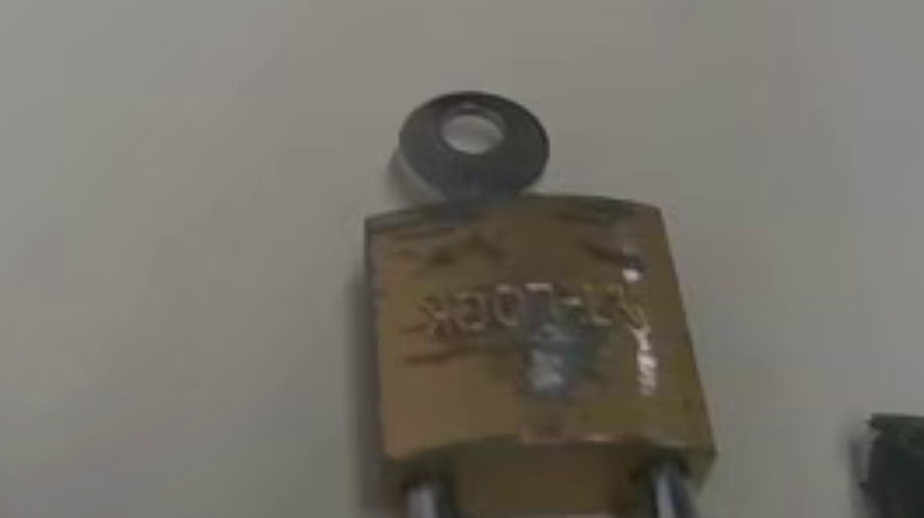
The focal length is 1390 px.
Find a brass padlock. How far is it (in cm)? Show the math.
Pixel: (533, 337)
Opposite edges: (379, 424), (703, 388)
Size in the image = sqrt((703 - 379)^2 + (424 - 388)^2) = 326 px
Physical size: about 2.2 cm
Depth = focal length * physical size / size in the image = 1390 * 2.2 / 326 = 9.4 cm
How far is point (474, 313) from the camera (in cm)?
9.9
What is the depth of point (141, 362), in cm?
11.2
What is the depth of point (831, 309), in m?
0.11
